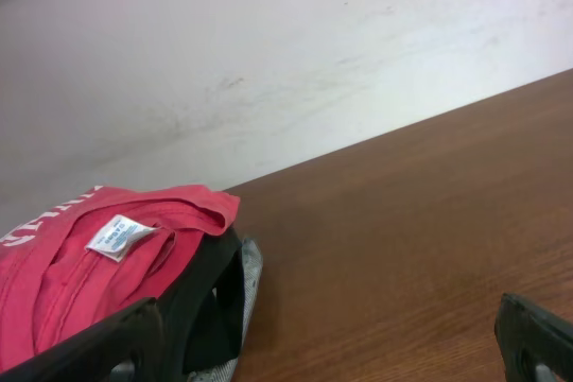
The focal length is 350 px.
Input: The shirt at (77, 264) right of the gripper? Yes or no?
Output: no
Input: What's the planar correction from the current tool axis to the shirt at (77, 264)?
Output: left by 16.9 cm, down by 7.2 cm
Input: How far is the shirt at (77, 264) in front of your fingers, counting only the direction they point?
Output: 11.1 cm
